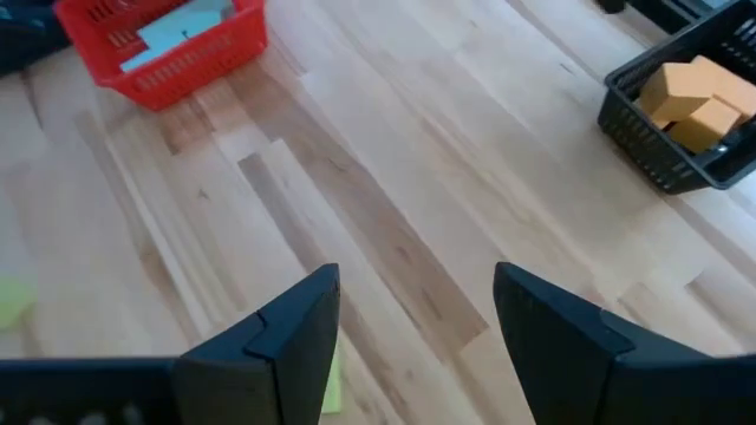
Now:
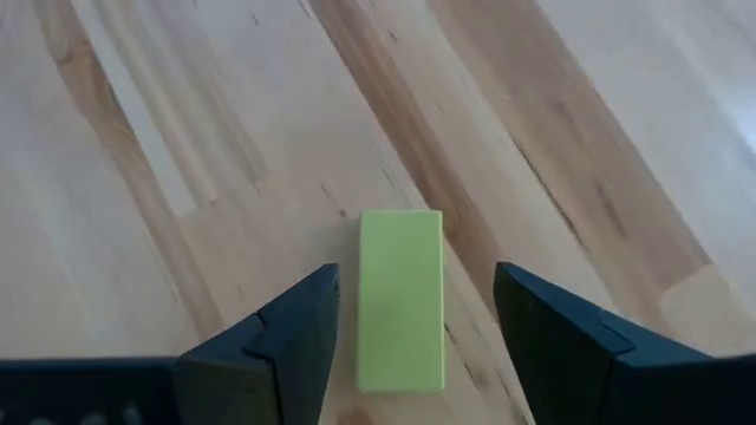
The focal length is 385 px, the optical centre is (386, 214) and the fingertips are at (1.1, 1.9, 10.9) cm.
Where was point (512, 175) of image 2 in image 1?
[375, 288]
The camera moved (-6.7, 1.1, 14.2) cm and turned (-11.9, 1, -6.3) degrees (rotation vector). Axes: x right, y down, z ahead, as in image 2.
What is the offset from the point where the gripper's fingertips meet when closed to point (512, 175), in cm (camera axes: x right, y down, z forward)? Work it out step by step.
Match in image 1: (375, 288)
Lens distortion: small
Without the rotation = (375, 288) rotated by (11.9, -1, 6.3) degrees = (365, 205)
Shift in x = 365 - 512 = -147 px
Pixels from centre = 365 - 386 = -21 px
Depth = (focal length · move right - pixels from centre · move ahead) / shift = (385 · (-6.7) - (-21) · 14.2) / (-147) = (-2579.5 - (-298.2)) / (-147) = -2281.3 / (-147) = 15.5 cm
Right of the camera = (x - centre x) · depth / focal length = (512 - 386) · 15.5 / 385 = 5.1 cm
Down from the camera = (y - centre y) · depth / focal length = (175 - 214) · 15.5 / 385 = -1.6 cm
From the fingertips = (right, down, depth) - fingertips = (5.1, -1.6, 15.5) - (1.1, 1.9, 10.9) = (4.0, -3.5, 4.6) cm
Between the fingers? no
